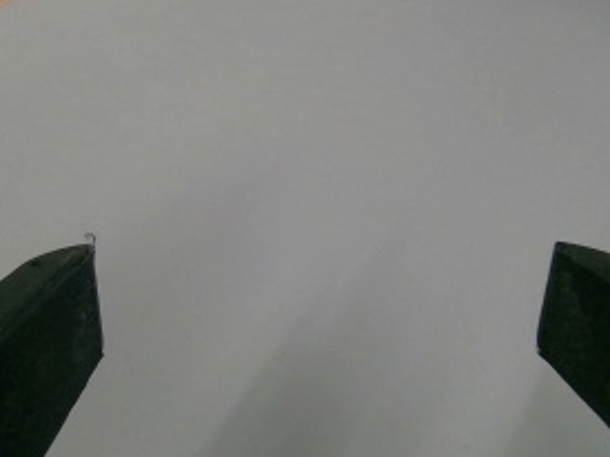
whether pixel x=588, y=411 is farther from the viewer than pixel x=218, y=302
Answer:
no
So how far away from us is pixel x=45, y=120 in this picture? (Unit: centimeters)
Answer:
24.1 centimeters
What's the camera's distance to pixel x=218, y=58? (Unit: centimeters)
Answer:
26.4 centimeters
